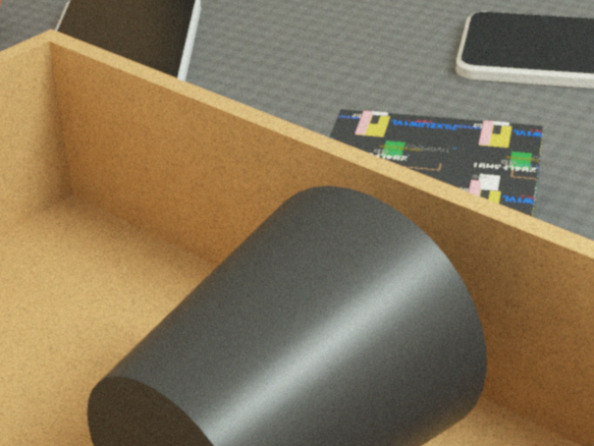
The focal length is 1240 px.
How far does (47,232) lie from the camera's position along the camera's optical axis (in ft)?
1.663

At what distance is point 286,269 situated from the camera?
341 millimetres

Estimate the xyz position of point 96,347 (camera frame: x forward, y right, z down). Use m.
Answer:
(0.445, -0.072, 0.044)

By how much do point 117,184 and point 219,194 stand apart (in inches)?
2.41

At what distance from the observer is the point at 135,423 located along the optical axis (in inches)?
12.94

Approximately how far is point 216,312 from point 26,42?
0.202 meters

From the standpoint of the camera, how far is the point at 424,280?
346 millimetres

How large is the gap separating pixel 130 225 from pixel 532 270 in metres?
0.194

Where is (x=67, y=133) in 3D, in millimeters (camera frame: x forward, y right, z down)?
(511, -95, -37)

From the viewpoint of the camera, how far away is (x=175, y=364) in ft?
1.047

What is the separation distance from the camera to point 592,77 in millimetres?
596

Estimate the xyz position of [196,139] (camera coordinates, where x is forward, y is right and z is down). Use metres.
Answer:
(0.456, -0.037, -0.031)

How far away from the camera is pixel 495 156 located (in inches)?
19.61

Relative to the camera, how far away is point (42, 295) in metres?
0.472

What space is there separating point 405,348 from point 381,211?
0.136ft

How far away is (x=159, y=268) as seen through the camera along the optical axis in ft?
1.586
